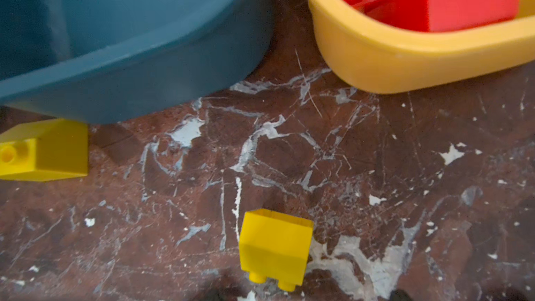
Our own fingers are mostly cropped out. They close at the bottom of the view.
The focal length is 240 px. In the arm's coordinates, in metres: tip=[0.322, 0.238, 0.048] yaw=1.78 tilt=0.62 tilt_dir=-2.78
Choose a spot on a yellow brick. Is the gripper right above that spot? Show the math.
Yellow brick: at (275, 237)
Spot straight below the gripper: (303, 285)
Error right in the picture ≈ -0.012 m
Error up in the picture ≈ 0.022 m
Picture right, in the arm's axes = (cos(yaw), sin(yaw)) = (cos(1.78), sin(1.78)) = (-0.208, 0.978)
Picture up, in the arm's axes = (-sin(yaw), cos(yaw)) = (-0.978, -0.208)
Move = error right · picture right + error up · picture up = -0.012 · (-0.208, 0.978) + 0.022 · (-0.978, -0.208) = (-0.019, -0.016) m
New position = tip + move = (0.322, 0.238) + (-0.019, -0.016) = (0.303, 0.222) m
Length of the move = √((-0.019)² + (-0.016)²) = 0.025 m
Lined up (within 0.02 m)? 0.025 ≥ 0.02, so no
